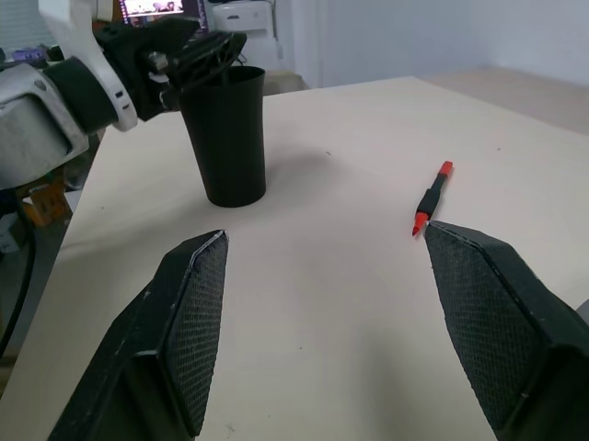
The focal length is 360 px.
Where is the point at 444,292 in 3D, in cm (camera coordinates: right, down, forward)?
(3.8, 1.8, 9.0)

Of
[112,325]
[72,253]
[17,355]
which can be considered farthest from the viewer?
[72,253]

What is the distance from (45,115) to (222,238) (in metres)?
0.194

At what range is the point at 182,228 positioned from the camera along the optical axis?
0.325m

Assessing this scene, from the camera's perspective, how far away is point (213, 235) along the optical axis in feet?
0.305

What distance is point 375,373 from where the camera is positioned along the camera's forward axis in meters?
0.182

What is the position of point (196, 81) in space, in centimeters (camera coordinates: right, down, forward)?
(-6.6, -9.9, 25.6)

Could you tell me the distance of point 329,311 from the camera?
223 millimetres

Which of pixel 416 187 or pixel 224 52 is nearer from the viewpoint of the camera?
pixel 224 52

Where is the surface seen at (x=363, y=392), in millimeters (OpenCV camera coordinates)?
(35, 83, 175)

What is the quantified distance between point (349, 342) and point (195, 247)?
0.145 m

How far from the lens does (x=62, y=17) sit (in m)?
0.212

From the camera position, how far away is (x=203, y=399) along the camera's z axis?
0.246ft

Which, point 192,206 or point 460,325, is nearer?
point 460,325

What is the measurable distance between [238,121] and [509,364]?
10.38 inches

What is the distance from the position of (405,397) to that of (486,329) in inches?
4.54

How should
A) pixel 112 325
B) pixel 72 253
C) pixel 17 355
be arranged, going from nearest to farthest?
pixel 112 325
pixel 17 355
pixel 72 253

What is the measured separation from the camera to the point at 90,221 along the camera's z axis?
350mm

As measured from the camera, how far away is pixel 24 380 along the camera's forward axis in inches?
8.27

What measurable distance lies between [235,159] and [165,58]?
0.323 feet

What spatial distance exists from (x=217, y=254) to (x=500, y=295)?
0.063m

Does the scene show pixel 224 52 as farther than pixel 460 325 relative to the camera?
Yes

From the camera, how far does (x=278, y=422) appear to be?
6.65 inches
